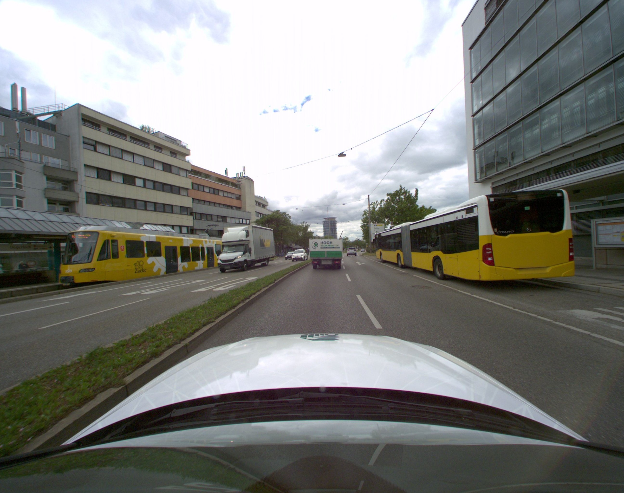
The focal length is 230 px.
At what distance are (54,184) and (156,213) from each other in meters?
12.6

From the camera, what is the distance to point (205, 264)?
81.3ft

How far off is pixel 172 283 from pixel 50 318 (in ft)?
21.5

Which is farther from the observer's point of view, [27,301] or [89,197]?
[89,197]

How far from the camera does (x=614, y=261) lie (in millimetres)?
9382

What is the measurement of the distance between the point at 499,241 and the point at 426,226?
4445mm

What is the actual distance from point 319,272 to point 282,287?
5.59 m

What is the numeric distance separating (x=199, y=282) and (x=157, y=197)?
3842 centimetres

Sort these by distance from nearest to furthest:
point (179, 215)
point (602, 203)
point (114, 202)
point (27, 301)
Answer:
point (27, 301) → point (602, 203) → point (114, 202) → point (179, 215)

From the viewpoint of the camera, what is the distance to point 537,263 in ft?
22.9

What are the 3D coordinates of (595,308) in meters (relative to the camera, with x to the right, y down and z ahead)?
(6.12, 1.38, 5.11)

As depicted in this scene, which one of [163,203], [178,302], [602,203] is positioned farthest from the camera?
[163,203]

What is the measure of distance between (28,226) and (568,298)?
2681cm

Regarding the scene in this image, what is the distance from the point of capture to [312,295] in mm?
7423

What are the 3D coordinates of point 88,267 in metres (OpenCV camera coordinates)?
(-12.93, 1.23, 13.27)

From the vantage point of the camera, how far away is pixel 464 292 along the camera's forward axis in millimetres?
7636

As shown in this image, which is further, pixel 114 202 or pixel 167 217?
pixel 167 217

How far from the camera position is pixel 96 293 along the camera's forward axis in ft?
34.2

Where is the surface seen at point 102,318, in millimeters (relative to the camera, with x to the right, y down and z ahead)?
(-5248, 1778, 5724)

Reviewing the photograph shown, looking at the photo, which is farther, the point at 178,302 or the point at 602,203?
the point at 602,203

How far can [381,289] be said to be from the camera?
330 inches

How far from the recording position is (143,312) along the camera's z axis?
6037 millimetres

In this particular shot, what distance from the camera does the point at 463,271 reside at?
8438 millimetres
